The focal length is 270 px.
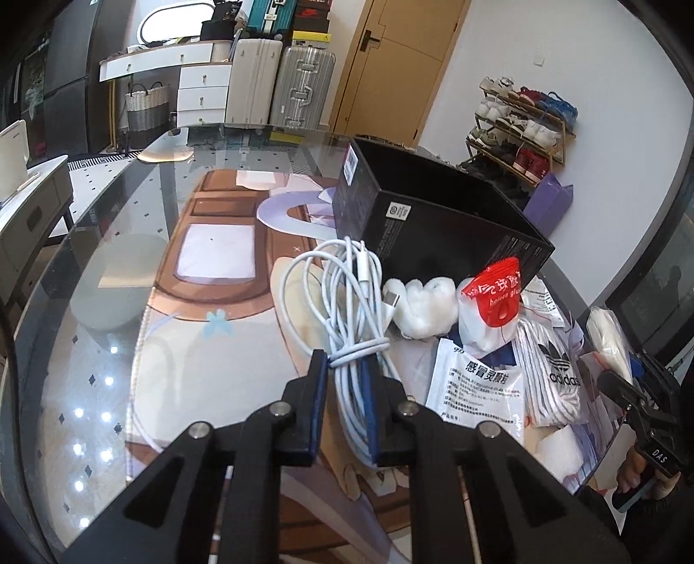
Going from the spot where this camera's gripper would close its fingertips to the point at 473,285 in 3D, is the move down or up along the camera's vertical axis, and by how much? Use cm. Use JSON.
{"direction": "up", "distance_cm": 3.7}

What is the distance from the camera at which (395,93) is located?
191.0cm

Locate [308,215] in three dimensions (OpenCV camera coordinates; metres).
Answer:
(-0.034, -0.067, 0.238)

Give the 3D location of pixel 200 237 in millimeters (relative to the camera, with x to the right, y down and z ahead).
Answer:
(-112, -39, 181)

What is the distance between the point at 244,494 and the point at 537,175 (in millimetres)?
1669

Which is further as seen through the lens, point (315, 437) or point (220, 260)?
point (220, 260)

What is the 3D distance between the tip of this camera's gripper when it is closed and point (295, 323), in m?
0.040

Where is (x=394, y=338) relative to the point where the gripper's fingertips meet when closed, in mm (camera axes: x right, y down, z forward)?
(32, -3, 34)

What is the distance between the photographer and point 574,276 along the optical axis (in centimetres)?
113.2

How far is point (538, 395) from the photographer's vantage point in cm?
14.0

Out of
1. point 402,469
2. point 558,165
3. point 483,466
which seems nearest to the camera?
point 483,466

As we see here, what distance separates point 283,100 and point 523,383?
1.859 meters

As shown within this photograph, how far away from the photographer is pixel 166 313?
0.131 meters

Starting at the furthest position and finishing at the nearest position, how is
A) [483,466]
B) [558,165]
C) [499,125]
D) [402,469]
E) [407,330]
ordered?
[499,125], [558,165], [407,330], [402,469], [483,466]

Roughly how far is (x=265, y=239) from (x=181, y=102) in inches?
71.41

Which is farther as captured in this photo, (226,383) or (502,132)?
(502,132)

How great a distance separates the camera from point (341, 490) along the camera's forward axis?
9.4 centimetres

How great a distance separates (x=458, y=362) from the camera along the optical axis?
0.145 meters

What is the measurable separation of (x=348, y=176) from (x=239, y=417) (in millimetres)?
185

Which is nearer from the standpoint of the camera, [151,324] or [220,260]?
[151,324]

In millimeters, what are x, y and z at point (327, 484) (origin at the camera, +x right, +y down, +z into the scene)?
(-8, 87, 95)

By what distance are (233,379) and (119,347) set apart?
0.237ft

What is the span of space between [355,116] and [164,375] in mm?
2502

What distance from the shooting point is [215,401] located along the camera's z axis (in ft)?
0.354

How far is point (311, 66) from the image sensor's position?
48.67 inches

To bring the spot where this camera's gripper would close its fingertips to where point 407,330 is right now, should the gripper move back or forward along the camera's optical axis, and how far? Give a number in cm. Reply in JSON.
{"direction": "forward", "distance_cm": 2.2}

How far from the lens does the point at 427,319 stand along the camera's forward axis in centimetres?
15.2
